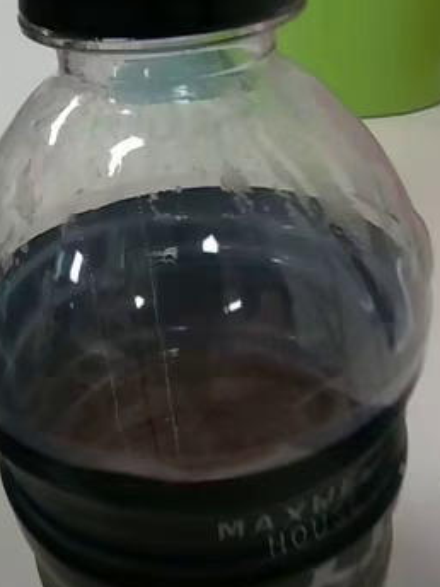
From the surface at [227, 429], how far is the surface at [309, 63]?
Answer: 0.411 m
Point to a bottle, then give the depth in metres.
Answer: [200, 406], 0.074 m
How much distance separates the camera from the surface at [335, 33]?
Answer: 0.426 m
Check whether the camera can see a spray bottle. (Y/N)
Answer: N
